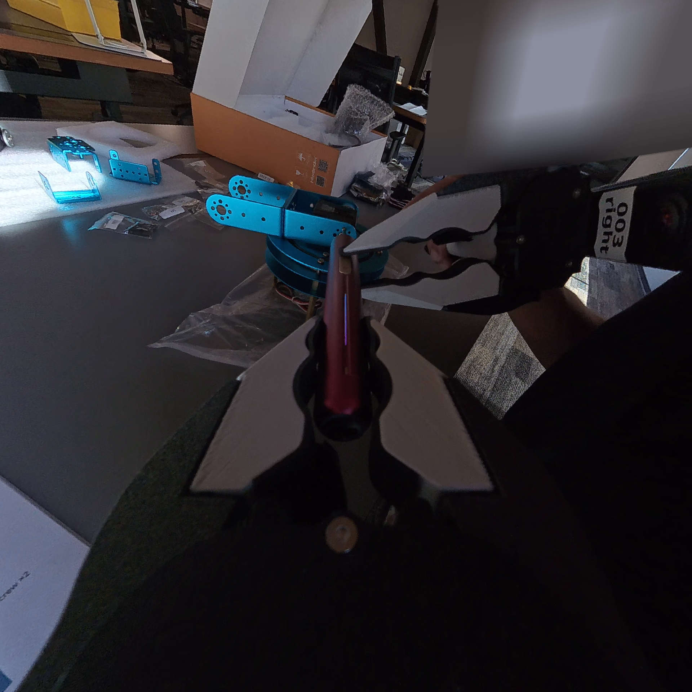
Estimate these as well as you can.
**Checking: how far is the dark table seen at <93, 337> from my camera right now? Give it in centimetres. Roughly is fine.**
23 cm

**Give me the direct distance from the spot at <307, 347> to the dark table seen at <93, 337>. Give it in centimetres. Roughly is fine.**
22 cm

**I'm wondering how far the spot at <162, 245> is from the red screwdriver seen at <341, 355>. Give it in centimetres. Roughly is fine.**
32 cm

